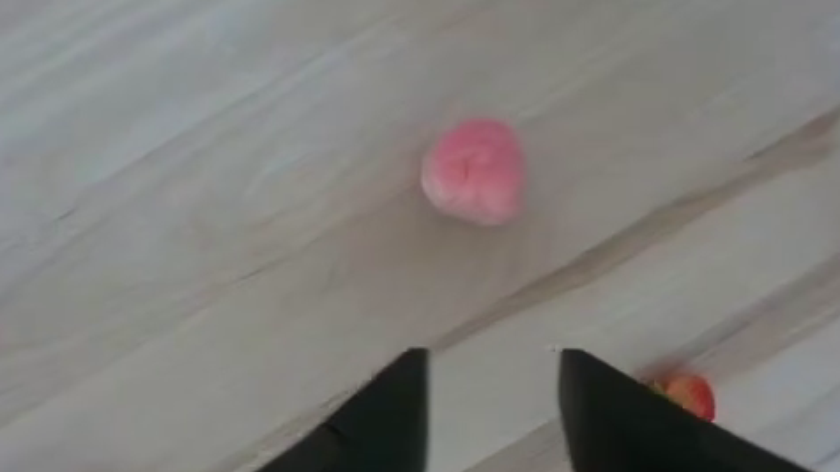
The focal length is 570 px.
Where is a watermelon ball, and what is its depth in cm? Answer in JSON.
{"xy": [474, 158], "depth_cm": 15.5}
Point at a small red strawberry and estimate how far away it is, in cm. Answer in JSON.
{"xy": [687, 389], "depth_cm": 18.9}
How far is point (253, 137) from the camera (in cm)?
16.8
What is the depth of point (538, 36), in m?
0.171
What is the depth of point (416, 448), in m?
0.089
